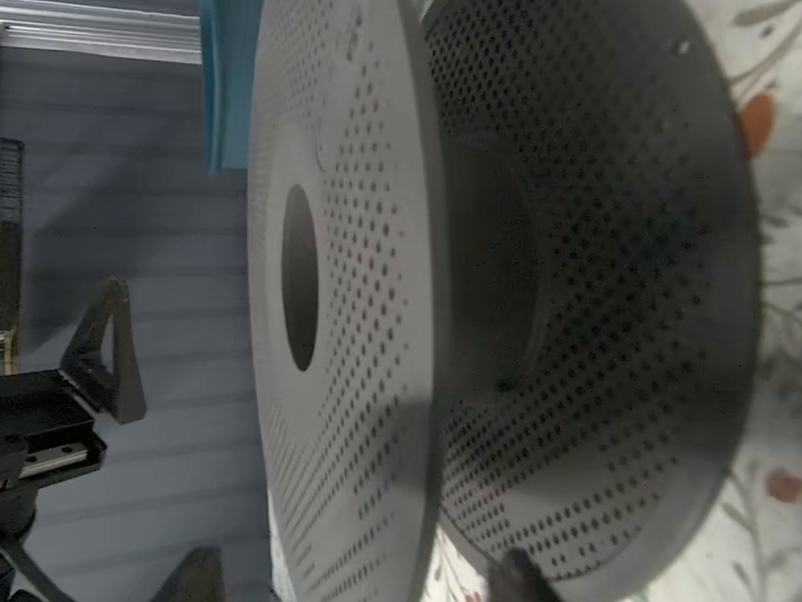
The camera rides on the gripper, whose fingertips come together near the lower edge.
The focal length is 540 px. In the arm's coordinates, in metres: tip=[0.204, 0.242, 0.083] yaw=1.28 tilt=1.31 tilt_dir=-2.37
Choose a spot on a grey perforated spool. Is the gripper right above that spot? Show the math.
Grey perforated spool: at (575, 72)
Going straight down, the gripper lands at: (389, 573)
Offset right in the picture ≈ -0.020 m (measured in the arm's xy plane; from this camera angle, the point appears right of the landing spot)
Offset up in the picture ≈ 0.099 m
Picture right, in the arm's axes = (cos(yaw), sin(yaw)) = (cos(1.28), sin(1.28)) = (0.287, 0.958)
Picture up, in the arm's axes = (-sin(yaw), cos(yaw)) = (-0.958, 0.287)
Move = offset right × picture right + offset up × picture up = -0.020 × (0.287, 0.958) + 0.099 × (-0.958, 0.287) = (-0.101, 0.009) m
New position = tip + move = (0.204, 0.242) + (-0.101, 0.009) = (0.103, 0.251) m
Distance to move = √((-0.101)² + 0.009²) = 0.101 m
Lined up (within 0.02 m)? 0.101 ≥ 0.02, so no
